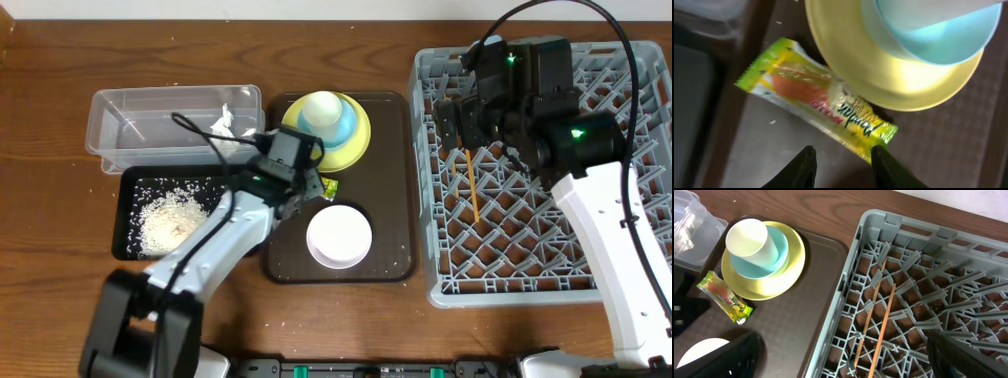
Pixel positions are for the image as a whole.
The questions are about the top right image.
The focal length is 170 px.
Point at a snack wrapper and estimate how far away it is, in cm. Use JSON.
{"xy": [812, 99], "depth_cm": 14.1}
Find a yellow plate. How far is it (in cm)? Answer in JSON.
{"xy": [893, 85], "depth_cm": 16.4}
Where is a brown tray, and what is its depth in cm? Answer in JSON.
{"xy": [951, 151], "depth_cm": 19.2}
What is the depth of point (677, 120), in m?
0.123
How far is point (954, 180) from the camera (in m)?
0.194
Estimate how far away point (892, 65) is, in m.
0.163
